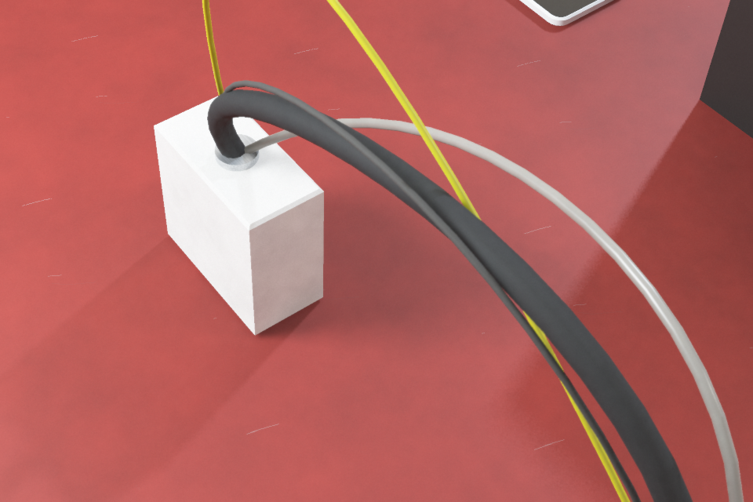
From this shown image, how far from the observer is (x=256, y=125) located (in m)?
0.749

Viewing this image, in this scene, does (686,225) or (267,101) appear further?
(686,225)

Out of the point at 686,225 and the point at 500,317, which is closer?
the point at 500,317

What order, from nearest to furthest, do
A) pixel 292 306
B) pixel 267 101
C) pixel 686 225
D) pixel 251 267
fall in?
1. pixel 267 101
2. pixel 251 267
3. pixel 292 306
4. pixel 686 225

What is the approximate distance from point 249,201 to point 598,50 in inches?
14.26

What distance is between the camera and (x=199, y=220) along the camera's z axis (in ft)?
2.485

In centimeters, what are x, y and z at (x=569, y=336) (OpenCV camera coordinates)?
(7.1, 3.1, 47.0)

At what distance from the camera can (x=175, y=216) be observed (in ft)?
2.598

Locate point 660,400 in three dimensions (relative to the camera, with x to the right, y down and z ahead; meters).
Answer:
(0.167, 0.088, 0.753)

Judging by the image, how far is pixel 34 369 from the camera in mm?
751

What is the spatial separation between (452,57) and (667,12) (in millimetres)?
179

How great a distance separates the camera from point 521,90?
92.4 cm

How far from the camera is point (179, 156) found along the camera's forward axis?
0.736 metres

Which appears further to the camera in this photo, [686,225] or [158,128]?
[686,225]

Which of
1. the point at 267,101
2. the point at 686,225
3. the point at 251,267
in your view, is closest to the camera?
the point at 267,101

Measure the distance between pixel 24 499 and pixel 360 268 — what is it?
0.247 meters

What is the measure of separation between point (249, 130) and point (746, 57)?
35.3cm

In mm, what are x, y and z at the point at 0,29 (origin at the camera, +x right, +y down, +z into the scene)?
(-278, -164, 946)

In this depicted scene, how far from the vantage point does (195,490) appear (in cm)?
70.3

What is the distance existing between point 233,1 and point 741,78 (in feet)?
1.246

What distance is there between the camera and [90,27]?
0.951 metres

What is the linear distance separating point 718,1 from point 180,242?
475 millimetres

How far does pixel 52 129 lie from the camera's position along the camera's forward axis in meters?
0.881
